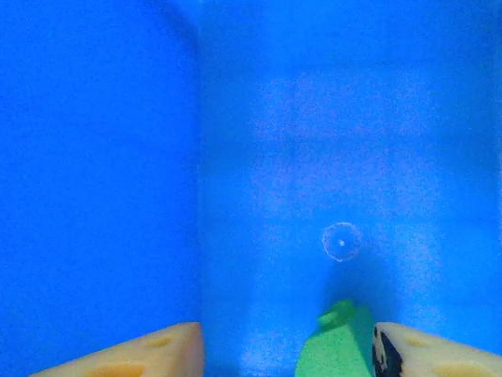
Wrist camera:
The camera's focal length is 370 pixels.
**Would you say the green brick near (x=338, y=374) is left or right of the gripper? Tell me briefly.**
For the green brick near (x=338, y=374), it's right.

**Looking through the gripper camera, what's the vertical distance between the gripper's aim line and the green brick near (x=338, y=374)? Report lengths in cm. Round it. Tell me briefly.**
3 centimeters down relative to the gripper axis.

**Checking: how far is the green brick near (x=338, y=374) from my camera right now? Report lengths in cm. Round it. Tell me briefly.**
Its depth is about 12 centimeters.

